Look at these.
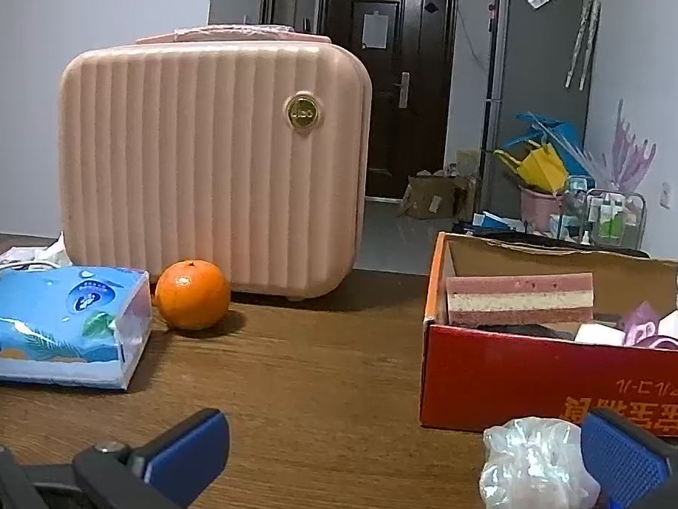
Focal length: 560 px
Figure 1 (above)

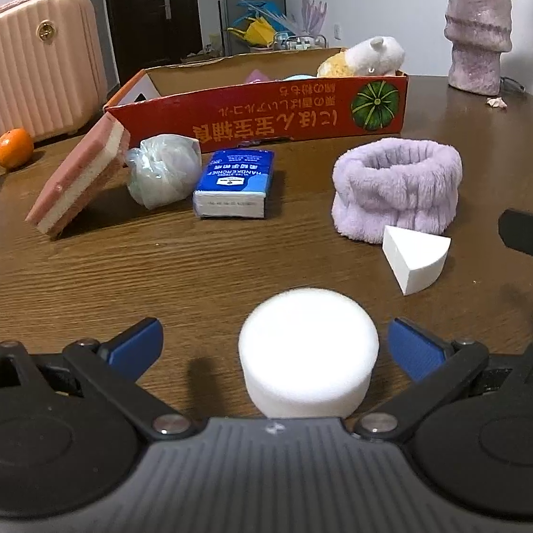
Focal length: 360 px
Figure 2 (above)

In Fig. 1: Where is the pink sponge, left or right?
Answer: right
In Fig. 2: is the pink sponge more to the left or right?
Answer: left
